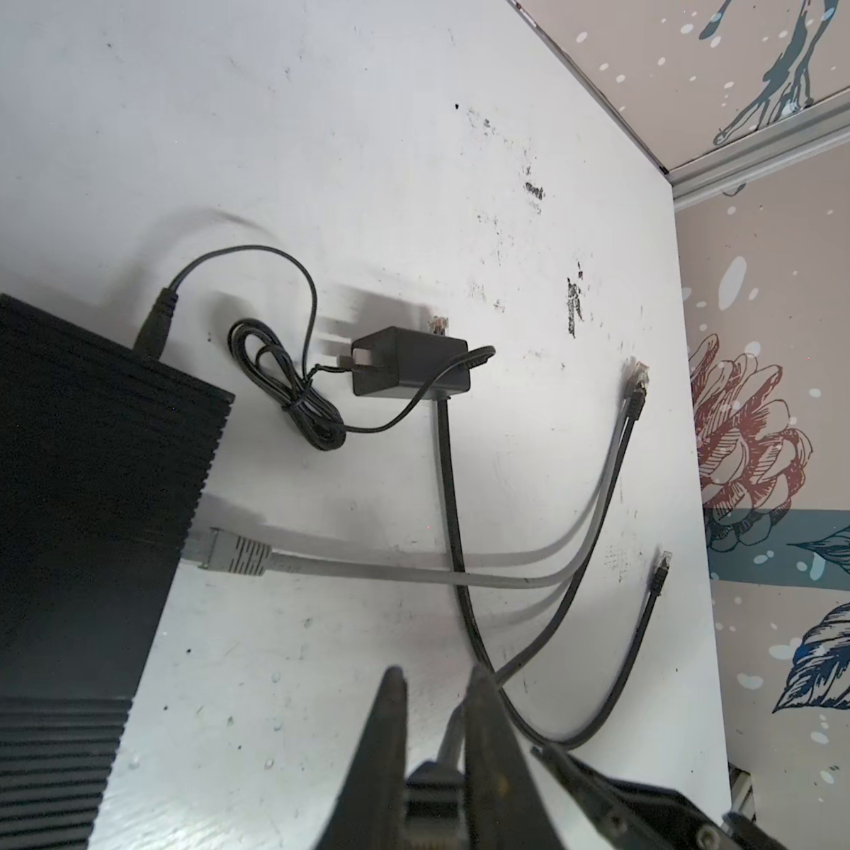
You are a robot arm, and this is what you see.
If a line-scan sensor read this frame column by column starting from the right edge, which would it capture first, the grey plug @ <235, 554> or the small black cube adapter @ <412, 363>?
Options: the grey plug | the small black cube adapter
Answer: the small black cube adapter
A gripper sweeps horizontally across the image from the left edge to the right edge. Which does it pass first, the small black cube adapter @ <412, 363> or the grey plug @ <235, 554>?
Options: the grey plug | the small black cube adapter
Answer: the grey plug
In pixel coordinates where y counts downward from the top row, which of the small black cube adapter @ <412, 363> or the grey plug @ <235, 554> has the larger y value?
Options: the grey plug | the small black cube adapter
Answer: the grey plug
